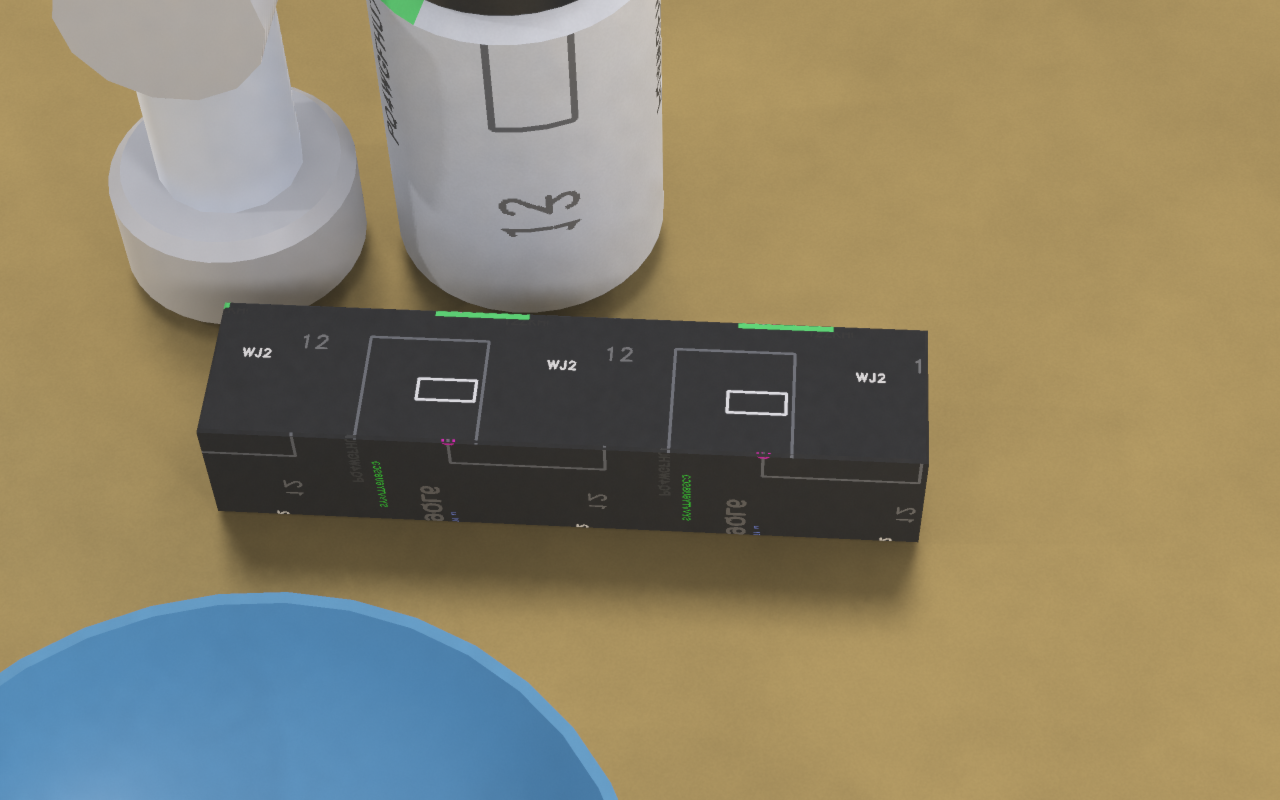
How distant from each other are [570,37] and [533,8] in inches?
0.51

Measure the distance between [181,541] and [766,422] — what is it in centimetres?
16.1

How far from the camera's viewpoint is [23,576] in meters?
0.628

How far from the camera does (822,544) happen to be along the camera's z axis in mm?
630

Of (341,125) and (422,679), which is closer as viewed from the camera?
(422,679)

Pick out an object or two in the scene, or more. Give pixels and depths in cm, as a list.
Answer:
- box [568,421]: 61.0 cm

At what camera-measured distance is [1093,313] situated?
0.676 metres

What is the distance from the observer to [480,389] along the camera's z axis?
61.6 cm

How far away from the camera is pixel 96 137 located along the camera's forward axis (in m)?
0.725

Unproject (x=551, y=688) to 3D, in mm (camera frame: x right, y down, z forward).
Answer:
(-23, 74, 605)

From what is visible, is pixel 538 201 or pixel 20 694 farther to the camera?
pixel 538 201

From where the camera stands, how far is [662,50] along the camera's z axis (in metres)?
0.744

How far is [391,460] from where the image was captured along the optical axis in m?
0.615

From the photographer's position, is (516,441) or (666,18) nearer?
(516,441)

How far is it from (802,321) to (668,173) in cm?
6.9

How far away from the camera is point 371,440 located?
0.608 m

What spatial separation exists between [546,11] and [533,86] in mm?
21

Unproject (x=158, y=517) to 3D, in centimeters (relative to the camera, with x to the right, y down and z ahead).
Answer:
(-13.0, 3.2, 63.9)
